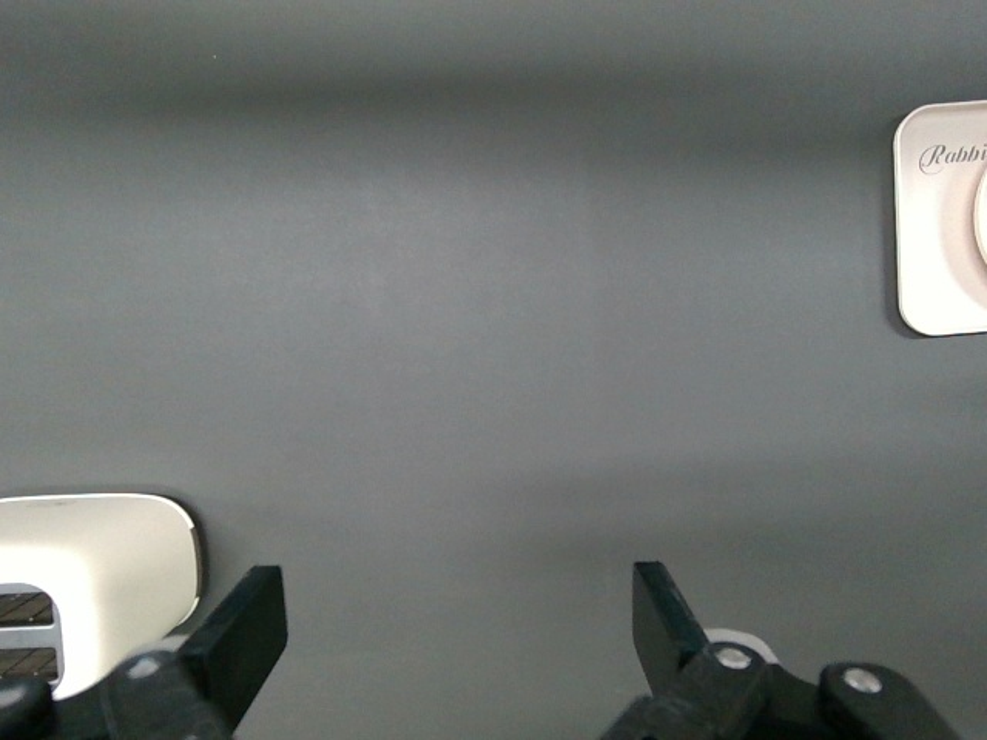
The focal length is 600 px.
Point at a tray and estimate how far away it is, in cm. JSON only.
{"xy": [938, 247], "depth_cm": 58.3}
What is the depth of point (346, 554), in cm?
59.2
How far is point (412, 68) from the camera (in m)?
0.565
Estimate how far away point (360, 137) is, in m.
0.568
